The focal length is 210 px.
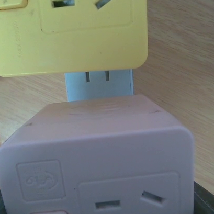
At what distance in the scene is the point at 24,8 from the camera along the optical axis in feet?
0.231

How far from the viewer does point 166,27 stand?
0.144 meters

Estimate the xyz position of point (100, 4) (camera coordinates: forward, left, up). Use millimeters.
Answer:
(67, 2, 33)

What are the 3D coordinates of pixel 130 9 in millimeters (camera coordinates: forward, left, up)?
(66, -8, 31)

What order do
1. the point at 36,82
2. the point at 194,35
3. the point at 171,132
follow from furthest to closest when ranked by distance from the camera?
the point at 36,82, the point at 194,35, the point at 171,132

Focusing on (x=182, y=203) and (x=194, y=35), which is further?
(x=194, y=35)

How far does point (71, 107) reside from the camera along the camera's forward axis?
101 mm

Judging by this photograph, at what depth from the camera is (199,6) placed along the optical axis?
0.139m

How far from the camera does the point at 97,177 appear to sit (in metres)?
0.060

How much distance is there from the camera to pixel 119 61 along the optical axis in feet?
0.230

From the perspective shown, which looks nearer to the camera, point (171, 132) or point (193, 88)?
point (171, 132)

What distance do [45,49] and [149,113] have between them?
44 mm

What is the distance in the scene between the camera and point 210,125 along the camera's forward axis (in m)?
0.155

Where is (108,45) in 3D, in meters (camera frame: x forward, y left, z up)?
(0.070, -0.001, 0.021)

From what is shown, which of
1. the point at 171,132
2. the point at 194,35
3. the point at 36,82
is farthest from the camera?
the point at 36,82

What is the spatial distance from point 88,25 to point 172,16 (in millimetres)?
96

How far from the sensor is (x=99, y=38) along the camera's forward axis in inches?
2.73

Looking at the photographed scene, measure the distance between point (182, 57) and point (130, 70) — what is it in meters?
0.046

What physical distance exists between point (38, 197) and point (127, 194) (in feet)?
0.088

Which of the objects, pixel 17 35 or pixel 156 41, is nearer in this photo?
pixel 17 35

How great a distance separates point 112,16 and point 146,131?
0.039 meters

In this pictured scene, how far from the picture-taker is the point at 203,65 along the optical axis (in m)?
0.146

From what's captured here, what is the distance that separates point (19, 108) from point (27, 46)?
0.370 ft
